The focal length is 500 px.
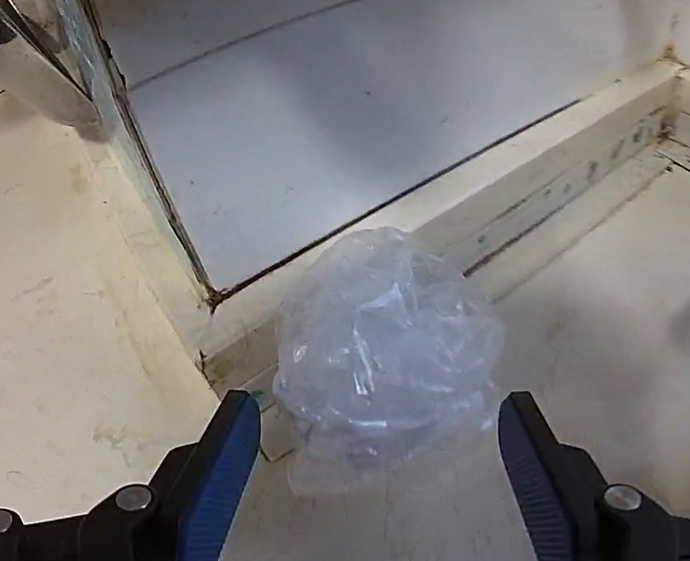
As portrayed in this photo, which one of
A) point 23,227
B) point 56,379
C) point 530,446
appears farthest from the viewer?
point 23,227

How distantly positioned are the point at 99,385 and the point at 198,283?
3.23 inches

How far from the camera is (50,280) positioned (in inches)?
9.13

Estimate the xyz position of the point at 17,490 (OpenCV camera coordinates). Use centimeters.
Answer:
(-13.3, 8.4, 15.6)

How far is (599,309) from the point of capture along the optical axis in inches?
6.79

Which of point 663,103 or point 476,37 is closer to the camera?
point 476,37

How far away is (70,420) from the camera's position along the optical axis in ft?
0.575

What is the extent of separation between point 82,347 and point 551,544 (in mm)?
198

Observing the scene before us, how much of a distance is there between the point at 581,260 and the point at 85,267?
236 mm

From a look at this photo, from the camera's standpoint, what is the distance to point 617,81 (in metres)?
0.210

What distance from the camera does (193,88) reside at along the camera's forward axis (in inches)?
4.28

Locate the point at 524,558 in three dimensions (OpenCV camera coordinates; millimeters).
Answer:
(51, 81, 122)

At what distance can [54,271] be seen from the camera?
0.236m

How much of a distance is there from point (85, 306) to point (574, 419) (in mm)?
212

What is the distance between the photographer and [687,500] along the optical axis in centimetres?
12.0

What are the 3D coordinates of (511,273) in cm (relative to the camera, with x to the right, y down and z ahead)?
(6.6, -0.2, 19.0)

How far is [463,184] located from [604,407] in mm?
94

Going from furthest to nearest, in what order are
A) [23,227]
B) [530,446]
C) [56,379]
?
[23,227]
[56,379]
[530,446]

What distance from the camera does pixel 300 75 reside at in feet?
0.408

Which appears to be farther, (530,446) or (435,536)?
(435,536)

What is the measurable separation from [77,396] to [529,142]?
212 mm

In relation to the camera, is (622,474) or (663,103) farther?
(663,103)

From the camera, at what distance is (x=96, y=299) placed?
0.216m
